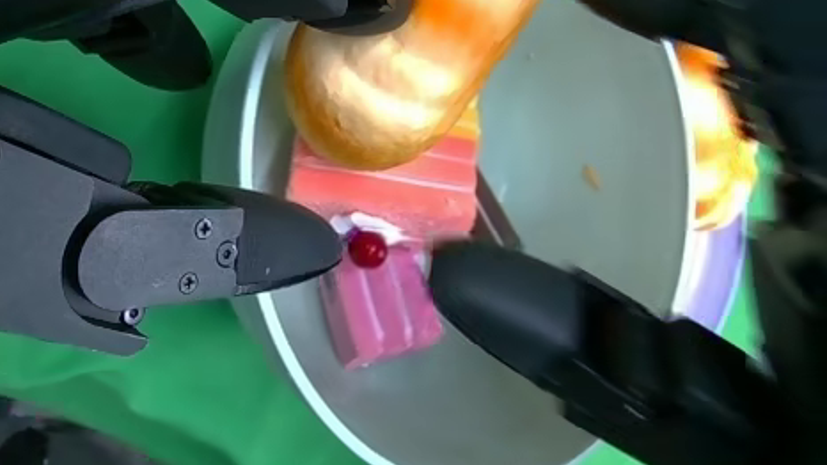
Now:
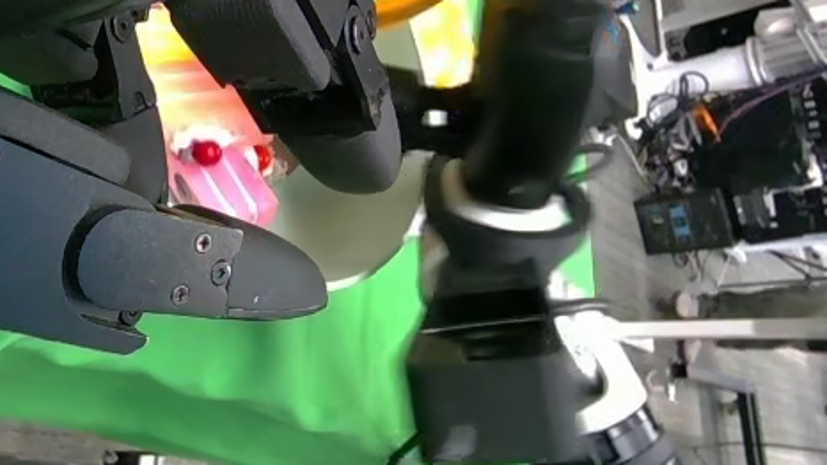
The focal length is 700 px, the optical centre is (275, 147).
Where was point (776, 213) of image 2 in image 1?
out of view
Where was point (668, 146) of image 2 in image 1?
out of view
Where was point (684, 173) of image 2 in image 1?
out of view
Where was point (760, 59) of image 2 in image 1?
out of view
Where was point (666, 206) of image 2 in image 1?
out of view
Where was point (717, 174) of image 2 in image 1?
out of view
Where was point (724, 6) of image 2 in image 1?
out of view
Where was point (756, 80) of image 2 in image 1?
out of view
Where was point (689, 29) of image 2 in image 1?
out of view
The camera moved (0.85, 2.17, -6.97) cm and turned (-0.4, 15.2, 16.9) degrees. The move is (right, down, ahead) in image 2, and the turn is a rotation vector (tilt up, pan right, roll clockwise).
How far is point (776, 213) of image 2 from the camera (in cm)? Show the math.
In image 1: out of view, so can't triangulate
Estimated depth ≈ 266.8 cm
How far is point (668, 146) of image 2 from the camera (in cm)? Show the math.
In image 1: out of view, so can't triangulate
Estimated depth ≈ 262.3 cm
